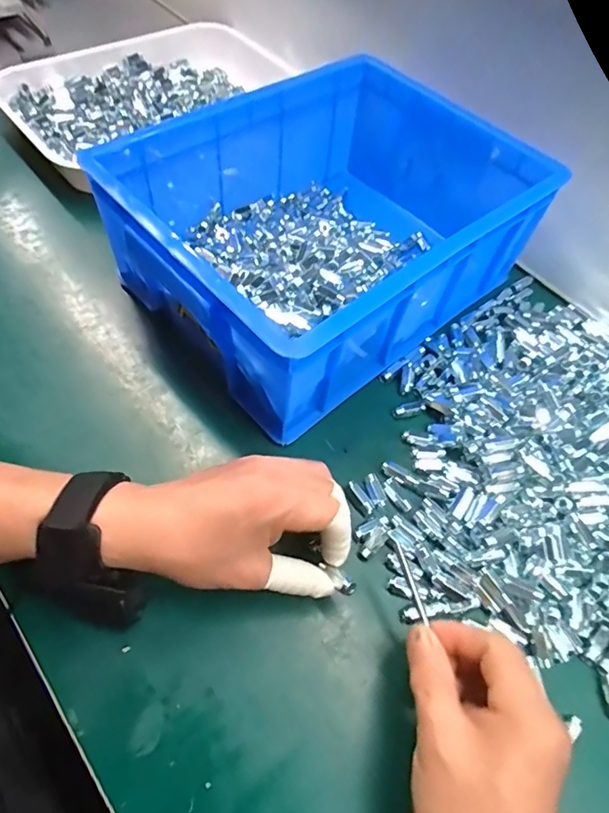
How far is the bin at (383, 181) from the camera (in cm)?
46.3
